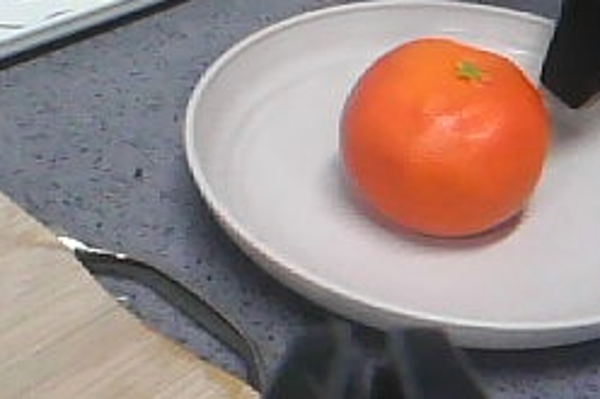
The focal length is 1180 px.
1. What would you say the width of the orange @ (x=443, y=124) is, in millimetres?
Roughly 70 millimetres.
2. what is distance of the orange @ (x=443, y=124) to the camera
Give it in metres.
Roughly 0.385 metres.
